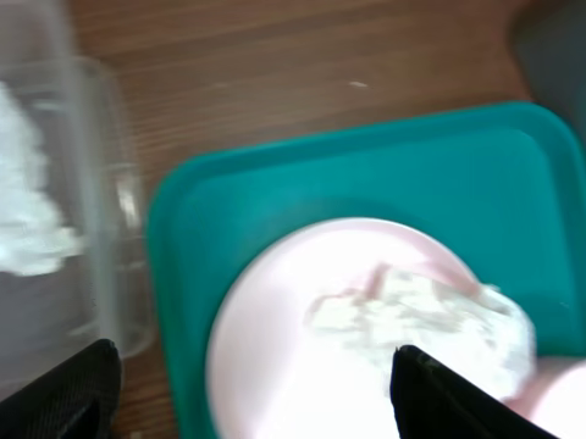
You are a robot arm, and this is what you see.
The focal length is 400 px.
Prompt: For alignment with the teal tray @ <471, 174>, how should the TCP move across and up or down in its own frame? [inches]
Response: right by 6.0 in, down by 0.9 in

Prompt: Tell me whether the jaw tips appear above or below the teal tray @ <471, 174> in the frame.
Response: below

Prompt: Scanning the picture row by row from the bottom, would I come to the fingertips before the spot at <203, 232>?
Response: yes

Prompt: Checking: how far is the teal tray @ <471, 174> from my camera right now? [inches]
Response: approximately 11.0 in

